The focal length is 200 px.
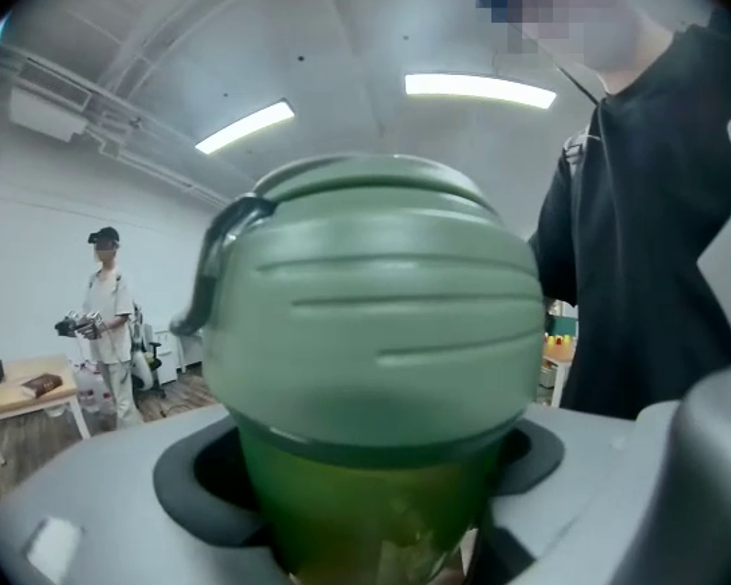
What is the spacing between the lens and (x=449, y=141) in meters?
2.669

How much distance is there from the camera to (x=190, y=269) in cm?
271.4

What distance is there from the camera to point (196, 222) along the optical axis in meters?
2.721

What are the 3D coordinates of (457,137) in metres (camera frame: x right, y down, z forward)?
(1.404, -2.438, 2.541)

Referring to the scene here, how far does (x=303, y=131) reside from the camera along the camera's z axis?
2.542 metres

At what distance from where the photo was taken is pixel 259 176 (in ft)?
11.789

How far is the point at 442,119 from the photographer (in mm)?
2229

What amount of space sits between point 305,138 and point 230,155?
141.9 centimetres

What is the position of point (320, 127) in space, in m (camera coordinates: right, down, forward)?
(-0.670, -2.432, 2.487)

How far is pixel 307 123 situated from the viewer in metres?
2.378

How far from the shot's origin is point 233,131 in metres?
1.472

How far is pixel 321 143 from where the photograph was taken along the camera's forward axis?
9.389 feet

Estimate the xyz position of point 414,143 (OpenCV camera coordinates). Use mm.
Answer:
(781, -2441, 2839)
